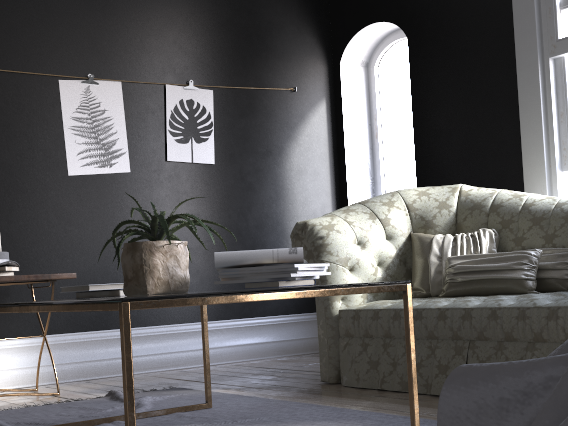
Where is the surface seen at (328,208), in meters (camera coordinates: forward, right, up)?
(7.40, 0.37, 0.04)

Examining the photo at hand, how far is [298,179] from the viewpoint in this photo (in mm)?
7252

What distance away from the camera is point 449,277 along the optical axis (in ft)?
15.6

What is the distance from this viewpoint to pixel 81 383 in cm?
581

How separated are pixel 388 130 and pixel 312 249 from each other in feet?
8.90

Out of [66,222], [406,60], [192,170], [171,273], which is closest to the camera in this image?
[171,273]

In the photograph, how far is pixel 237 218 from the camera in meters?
6.87

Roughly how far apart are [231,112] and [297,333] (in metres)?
1.82

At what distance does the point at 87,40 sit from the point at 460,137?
8.94ft

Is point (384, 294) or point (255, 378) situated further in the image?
point (255, 378)

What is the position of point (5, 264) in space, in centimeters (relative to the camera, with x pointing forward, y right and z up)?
(514, -161, -30)

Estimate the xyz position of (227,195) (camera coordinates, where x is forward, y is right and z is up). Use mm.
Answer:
(6844, -434, 132)

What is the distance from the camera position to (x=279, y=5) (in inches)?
288

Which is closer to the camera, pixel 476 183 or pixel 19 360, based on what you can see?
pixel 19 360

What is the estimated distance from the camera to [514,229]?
5.07m

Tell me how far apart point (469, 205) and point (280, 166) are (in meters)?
2.19

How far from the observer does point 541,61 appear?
566 cm

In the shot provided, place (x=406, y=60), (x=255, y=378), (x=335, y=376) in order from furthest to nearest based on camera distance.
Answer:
(x=406, y=60)
(x=255, y=378)
(x=335, y=376)

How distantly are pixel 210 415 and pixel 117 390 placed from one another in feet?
4.83

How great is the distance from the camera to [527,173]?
570 cm

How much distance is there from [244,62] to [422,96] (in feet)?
4.70

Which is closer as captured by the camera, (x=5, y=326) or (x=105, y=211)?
(x=5, y=326)

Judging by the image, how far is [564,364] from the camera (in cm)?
64
